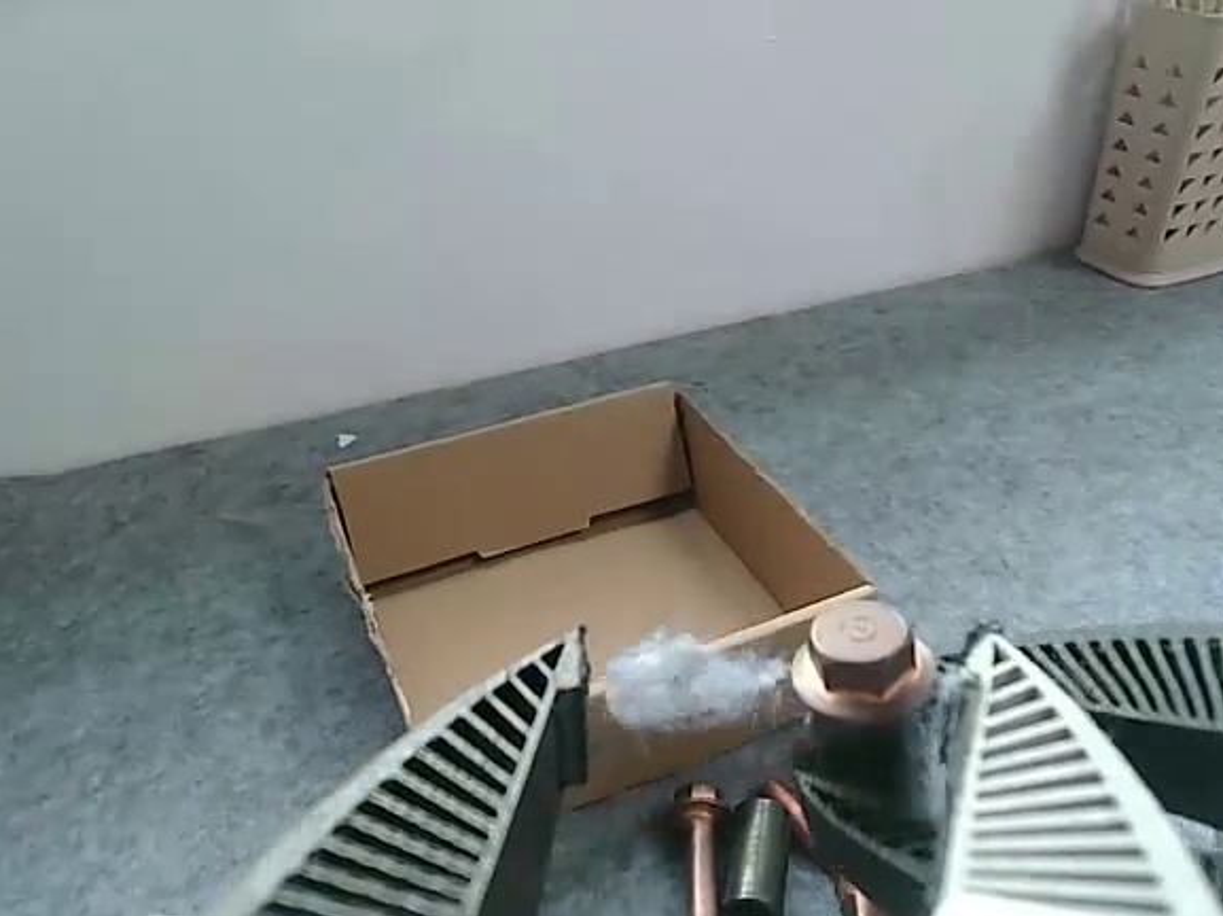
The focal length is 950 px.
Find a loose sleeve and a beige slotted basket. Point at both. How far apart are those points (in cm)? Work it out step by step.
Loose sleeve: at (757, 859), depth ≈ 27.7 cm
Beige slotted basket: at (1211, 141), depth ≈ 56.1 cm
Offset in the image plane ≈ 43.7 cm
Depth offset = 56.1 - 27.7 = 28.4 cm
Straight-line distance = √(offset in the image plane² + depth offset²) = √(43.7² + 28.4²) = 52.1 cm
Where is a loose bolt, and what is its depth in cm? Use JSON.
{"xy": [700, 889], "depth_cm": 27.7}
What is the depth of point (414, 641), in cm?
36.7
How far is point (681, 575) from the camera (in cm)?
39.7
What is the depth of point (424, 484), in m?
0.384
